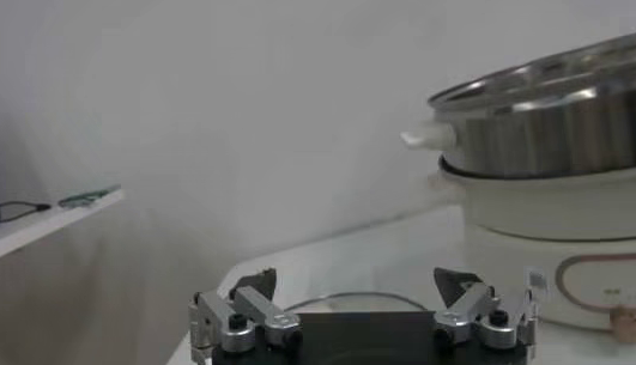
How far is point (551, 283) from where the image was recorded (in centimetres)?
32.4

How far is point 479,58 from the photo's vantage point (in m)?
0.663

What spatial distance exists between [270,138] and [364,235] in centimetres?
24.9

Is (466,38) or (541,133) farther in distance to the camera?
(466,38)

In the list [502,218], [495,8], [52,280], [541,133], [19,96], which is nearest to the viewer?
[541,133]

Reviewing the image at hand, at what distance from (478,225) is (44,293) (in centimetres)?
90.5

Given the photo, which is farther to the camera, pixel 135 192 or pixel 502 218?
pixel 135 192

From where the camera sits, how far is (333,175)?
2.423ft

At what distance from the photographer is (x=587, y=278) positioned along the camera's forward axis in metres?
0.303

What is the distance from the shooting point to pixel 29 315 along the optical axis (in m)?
0.877

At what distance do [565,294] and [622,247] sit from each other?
0.061 m

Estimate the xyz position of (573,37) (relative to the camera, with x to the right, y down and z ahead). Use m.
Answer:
(0.428, -0.243, 0.635)

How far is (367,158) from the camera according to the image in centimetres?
72.5

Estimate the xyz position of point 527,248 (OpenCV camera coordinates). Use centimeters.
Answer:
(18.4, 5.8, 33.5)

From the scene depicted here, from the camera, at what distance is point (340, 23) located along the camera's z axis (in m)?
0.679

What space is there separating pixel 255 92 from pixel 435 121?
1.345 ft

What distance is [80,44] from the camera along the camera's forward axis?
2.421 ft

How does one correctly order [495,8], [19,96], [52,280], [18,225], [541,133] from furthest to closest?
[52,280] → [19,96] → [495,8] → [18,225] → [541,133]

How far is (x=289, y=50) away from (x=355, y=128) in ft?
0.591

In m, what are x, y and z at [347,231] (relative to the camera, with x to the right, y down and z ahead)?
(0.058, 0.094, 0.757)

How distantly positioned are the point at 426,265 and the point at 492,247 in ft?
0.562

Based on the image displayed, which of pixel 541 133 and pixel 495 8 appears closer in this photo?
pixel 541 133

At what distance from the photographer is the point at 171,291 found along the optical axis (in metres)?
0.827
